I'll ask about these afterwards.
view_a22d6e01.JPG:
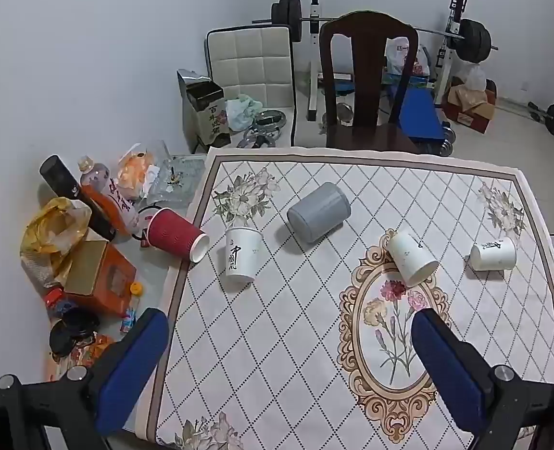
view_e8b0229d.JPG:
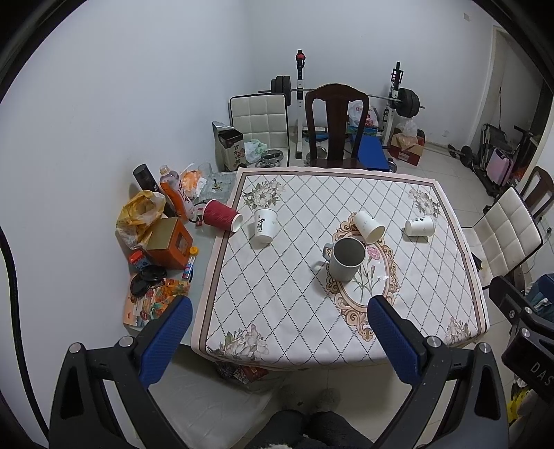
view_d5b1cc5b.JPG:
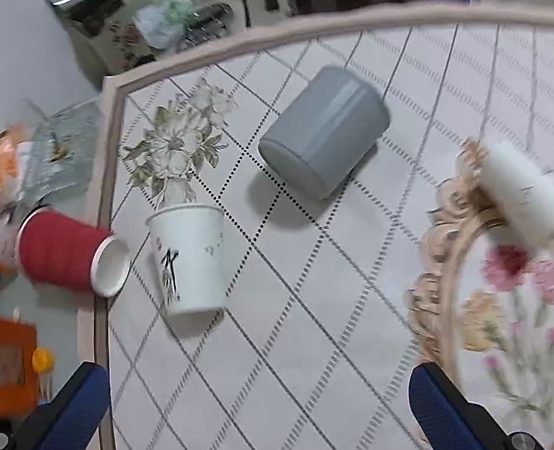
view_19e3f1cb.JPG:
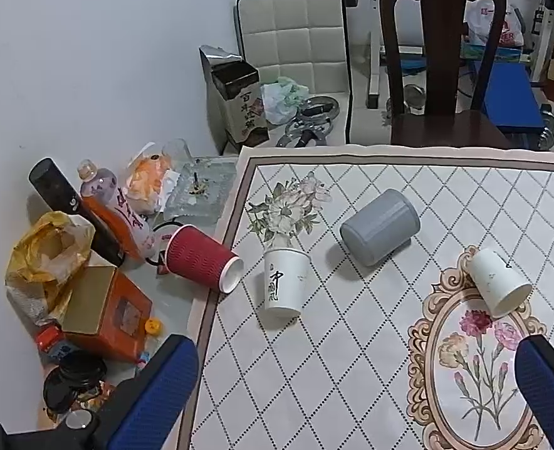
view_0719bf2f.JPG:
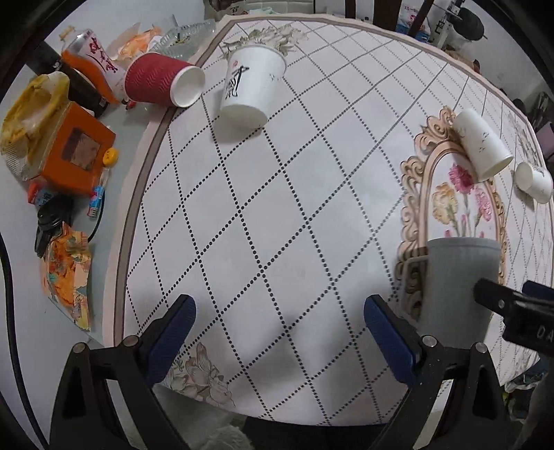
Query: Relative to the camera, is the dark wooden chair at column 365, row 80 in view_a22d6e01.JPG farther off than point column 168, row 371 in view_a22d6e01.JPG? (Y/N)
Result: Y
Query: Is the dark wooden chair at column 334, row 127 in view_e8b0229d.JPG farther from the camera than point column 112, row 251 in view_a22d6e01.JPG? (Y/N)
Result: Y
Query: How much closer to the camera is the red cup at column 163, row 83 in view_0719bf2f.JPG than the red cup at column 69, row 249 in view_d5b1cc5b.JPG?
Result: 4.9 in
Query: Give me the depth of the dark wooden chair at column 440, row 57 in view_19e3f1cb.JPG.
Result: 43.2 in
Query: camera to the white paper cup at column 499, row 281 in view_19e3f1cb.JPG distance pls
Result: 17.8 in
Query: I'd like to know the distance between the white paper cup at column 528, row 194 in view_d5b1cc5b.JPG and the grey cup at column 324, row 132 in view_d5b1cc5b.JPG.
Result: 7.0 in
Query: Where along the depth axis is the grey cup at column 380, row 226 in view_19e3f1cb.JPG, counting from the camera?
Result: 21.1 in
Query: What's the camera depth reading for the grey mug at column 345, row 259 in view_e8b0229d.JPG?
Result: 20.1 in
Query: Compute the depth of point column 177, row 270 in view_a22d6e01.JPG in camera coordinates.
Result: 22.3 in
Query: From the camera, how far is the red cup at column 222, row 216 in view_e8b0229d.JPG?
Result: 24.6 in
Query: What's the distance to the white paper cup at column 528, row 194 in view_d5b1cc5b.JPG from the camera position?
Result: 9.6 in
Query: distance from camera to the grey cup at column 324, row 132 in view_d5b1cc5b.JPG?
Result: 11.1 in
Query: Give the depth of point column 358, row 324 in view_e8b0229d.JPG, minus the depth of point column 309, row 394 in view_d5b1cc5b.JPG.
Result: 7.4 in
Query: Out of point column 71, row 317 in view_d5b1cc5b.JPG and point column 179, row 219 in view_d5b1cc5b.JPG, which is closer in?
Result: point column 179, row 219 in view_d5b1cc5b.JPG
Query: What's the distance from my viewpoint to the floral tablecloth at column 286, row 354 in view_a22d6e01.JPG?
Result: 18.2 in
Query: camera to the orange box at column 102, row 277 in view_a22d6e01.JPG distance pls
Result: 18.1 in
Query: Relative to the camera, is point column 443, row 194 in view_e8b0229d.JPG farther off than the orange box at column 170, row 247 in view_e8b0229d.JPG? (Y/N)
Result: Y
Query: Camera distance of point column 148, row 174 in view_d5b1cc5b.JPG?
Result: 15.7 in
